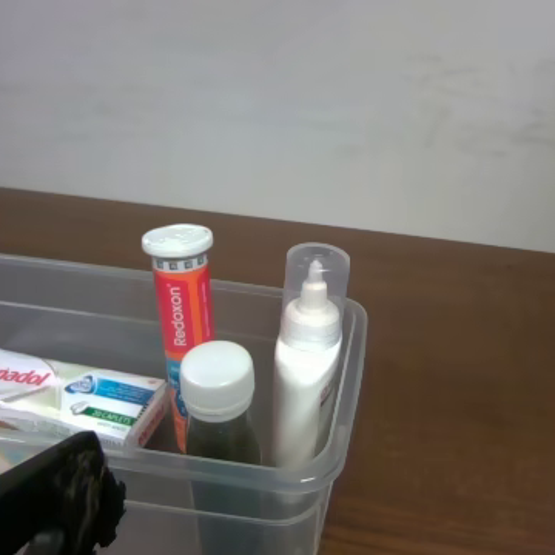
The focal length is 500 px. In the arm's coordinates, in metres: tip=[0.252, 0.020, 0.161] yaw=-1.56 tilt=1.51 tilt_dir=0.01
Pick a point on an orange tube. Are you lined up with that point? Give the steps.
Orange tube: at (178, 310)
Going straight down, the gripper lands: below the picture
Error right in the picture: about -0.082 m
Error up in the picture: about 0.149 m
Picture right, in the arm's axes = (cos(yaw), sin(yaw)) = (cos(-1.56), sin(-1.56)) = (0.011, -1.000)
Picture up, in the arm's axes = (-sin(yaw), cos(yaw)) = (1.000, 0.011)
Move = error right * picture right + error up * picture up = -0.082 * (0.011, -1.000) + 0.149 * (1.000, 0.011) = (0.148, 0.084) m
Target = tip + move = (0.252, 0.020) + (0.148, 0.084) = (0.400, 0.104) m
Distance to move = sqrt(0.148^2 + 0.084^2) = 0.170 m
Lined up (within 0.02 m)? 0.170 >= 0.02, so no
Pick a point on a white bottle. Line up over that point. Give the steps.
White bottle: at (307, 363)
Going straight down, the gripper lands: below the picture
Error right in the picture: about -0.014 m
Error up in the picture: about 0.121 m
Picture right, in the arm's axes = (cos(yaw), sin(yaw)) = (cos(-1.56), sin(-1.56)) = (0.011, -1.000)
Picture up, in the arm's axes = (-sin(yaw), cos(yaw)) = (1.000, 0.011)
Move = error right * picture right + error up * picture up = -0.014 * (0.011, -1.000) + 0.121 * (1.000, 0.011) = (0.121, 0.015) m
Target = tip + move = (0.252, 0.020) + (0.121, 0.015) = (0.373, 0.035) m
Distance to move = sqrt(0.121^2 + 0.015^2) = 0.122 m
Lined up before the move (within 0.02 m)? 0.122 >= 0.02, so no
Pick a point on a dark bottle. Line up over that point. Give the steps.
Dark bottle: at (215, 404)
Going straight down, the gripper lands: below the picture
Error right in the picture: about -0.049 m
Error up in the picture: about 0.085 m
Picture right, in the arm's axes = (cos(yaw), sin(yaw)) = (cos(-1.56), sin(-1.56)) = (0.011, -1.000)
Picture up, in the arm's axes = (-sin(yaw), cos(yaw)) = (1.000, 0.011)
Move = error right * picture right + error up * picture up = -0.049 * (0.011, -1.000) + 0.085 * (1.000, 0.011) = (0.084, 0.050) m
Target = tip + move = (0.252, 0.020) + (0.084, 0.050) = (0.336, 0.070) m
Distance to move = sqrt(0.084^2 + 0.050^2) = 0.098 m
Lined up before the move (within 0.02 m)? 0.098 >= 0.02, so no
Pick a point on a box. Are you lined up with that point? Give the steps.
Box: at (50, 392)
Going straight down, the gripper lands: below the picture
Error right in the picture: about -0.168 m
Error up in the picture: about 0.158 m
Picture right, in the arm's axes = (cos(yaw), sin(yaw)) = (cos(-1.56), sin(-1.56)) = (0.011, -1.000)
Picture up, in the arm's axes = (-sin(yaw), cos(yaw)) = (1.000, 0.011)
Move = error right * picture right + error up * picture up = -0.168 * (0.011, -1.000) + 0.158 * (1.000, 0.011) = (0.156, 0.170) m
Target = tip + move = (0.252, 0.020) + (0.156, 0.170) = (0.408, 0.190) m
Distance to move = sqrt(0.156^2 + 0.170^2) = 0.231 m
Lined up (within 0.02 m)? 0.231 >= 0.02, so no
